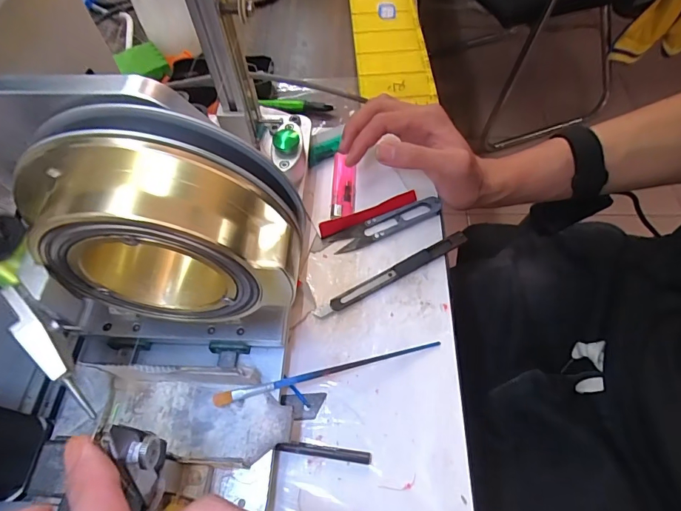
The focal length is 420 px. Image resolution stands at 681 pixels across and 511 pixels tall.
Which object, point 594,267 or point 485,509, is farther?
point 594,267

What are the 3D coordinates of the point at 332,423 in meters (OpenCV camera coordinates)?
(-0.005, 0.117, 0.292)

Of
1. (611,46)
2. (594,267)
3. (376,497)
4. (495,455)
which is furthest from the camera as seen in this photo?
(611,46)

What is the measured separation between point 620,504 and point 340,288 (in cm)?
27.1

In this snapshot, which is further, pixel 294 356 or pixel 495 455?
pixel 495 455

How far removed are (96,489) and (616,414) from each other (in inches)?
15.44

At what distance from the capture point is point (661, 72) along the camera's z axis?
124.1 cm

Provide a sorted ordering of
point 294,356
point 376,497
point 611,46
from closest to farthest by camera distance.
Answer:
point 376,497
point 294,356
point 611,46

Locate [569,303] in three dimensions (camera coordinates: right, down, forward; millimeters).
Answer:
(233, 49, 427)

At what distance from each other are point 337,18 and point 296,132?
0.931 feet

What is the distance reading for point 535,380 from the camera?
15.01 inches

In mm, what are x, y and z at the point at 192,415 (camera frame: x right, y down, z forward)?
(-97, 105, 276)

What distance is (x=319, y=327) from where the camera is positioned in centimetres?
32.8

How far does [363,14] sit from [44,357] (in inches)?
20.18

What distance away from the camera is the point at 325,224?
1.194ft

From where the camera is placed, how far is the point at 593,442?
0.351m

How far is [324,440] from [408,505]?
66mm

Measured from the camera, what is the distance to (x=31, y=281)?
0.571 ft

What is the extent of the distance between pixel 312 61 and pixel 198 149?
408 mm

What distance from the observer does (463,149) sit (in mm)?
322

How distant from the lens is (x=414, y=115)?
0.344 m

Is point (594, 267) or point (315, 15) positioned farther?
point (315, 15)

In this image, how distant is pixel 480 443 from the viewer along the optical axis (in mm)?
382
